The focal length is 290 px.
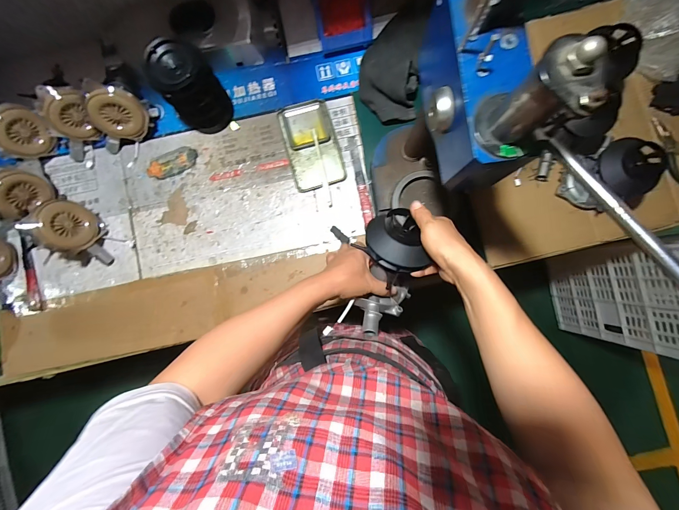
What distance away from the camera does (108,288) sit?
726mm

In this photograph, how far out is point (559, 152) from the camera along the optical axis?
297 mm

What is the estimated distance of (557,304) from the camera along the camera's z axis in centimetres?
122.9

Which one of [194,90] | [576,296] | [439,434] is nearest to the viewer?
[439,434]

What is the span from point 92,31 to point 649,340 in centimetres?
166.3

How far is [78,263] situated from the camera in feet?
2.41

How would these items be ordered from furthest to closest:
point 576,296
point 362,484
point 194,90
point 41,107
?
point 576,296 > point 41,107 > point 194,90 > point 362,484

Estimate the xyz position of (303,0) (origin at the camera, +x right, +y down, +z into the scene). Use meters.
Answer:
(-0.087, -0.608, 0.703)

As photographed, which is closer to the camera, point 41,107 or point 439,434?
point 439,434

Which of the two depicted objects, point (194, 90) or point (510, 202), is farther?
point (510, 202)

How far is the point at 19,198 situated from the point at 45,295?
24.4 centimetres

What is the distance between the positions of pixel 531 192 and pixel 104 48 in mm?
1035

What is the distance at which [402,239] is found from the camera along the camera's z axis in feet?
1.34

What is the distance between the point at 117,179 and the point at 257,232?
381mm

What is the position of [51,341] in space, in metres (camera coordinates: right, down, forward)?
(-0.719, 0.216, 0.735)

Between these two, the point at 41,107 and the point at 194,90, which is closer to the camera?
the point at 194,90

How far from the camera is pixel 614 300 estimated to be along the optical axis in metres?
0.95

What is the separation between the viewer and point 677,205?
24.49 inches

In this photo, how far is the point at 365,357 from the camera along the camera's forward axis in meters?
0.37

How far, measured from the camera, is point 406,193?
60.8cm

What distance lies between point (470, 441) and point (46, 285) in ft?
3.26

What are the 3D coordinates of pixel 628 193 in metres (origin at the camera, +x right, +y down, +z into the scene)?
(0.528, -0.112, 0.537)

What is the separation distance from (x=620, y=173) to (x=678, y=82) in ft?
1.04
